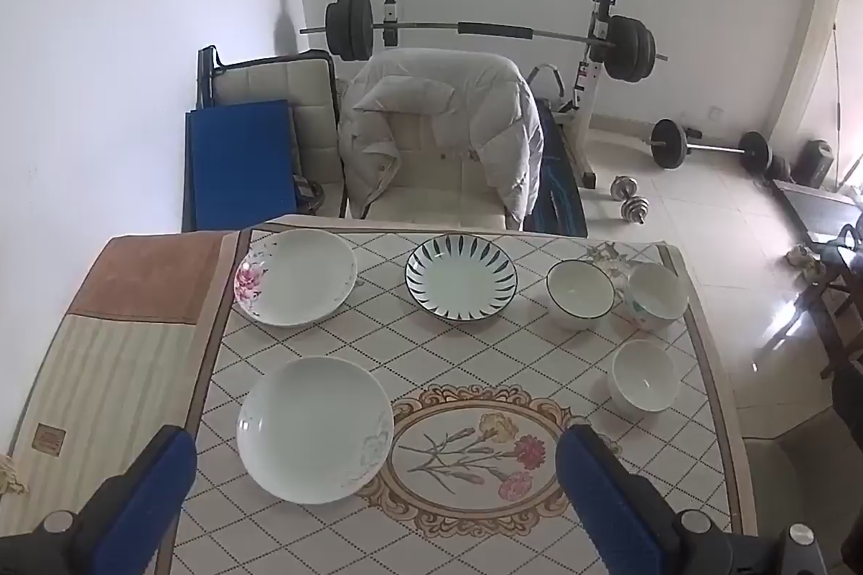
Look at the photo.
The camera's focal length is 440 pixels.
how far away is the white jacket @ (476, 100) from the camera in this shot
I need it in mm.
1084 mm
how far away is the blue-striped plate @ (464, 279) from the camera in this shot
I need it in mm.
718 mm
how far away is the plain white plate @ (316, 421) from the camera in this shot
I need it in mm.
584 mm
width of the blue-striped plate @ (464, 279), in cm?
18.7 cm
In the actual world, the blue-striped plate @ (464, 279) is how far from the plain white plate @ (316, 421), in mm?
331 mm
